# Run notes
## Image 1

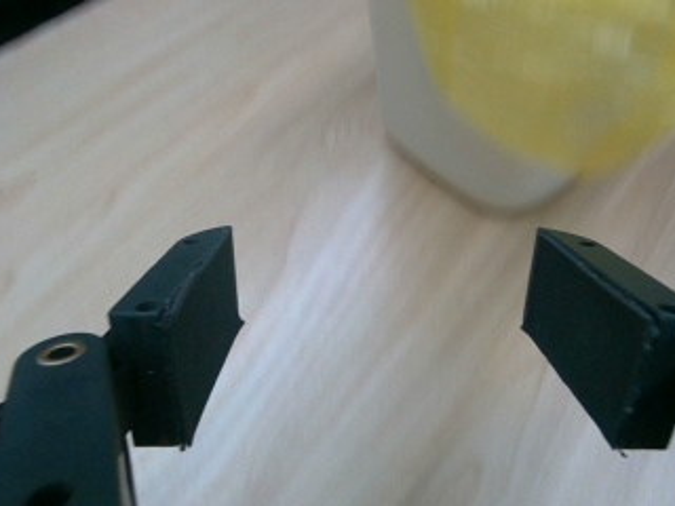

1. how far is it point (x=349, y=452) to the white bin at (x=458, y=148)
13.7 centimetres
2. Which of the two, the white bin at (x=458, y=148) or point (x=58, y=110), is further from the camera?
point (x=58, y=110)
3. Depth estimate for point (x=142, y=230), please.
24.0 centimetres
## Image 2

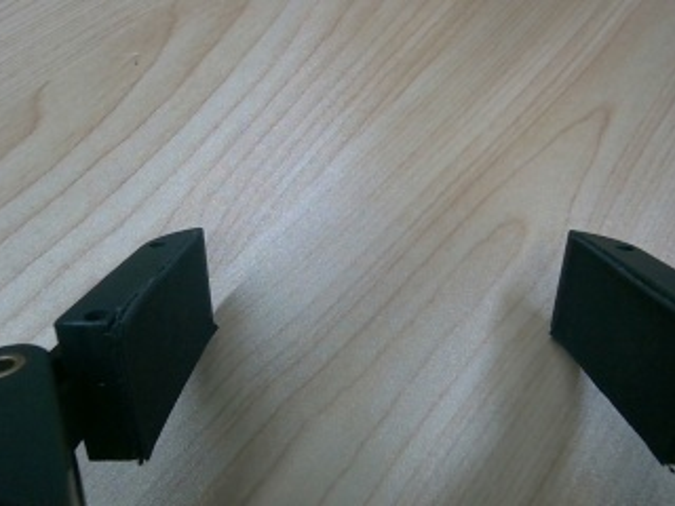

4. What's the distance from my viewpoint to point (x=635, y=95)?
13.2 centimetres
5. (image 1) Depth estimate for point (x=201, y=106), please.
29.9 centimetres
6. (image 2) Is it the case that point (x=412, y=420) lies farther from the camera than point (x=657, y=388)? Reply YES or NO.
YES
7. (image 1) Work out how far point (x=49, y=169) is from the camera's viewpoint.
28.1 centimetres
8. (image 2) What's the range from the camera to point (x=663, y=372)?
6.5 centimetres
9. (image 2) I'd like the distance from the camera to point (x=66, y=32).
14.7 centimetres
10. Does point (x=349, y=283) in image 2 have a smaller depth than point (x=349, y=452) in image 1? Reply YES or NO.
YES
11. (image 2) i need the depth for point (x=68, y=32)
14.7 centimetres
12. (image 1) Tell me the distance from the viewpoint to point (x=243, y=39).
34.5 centimetres
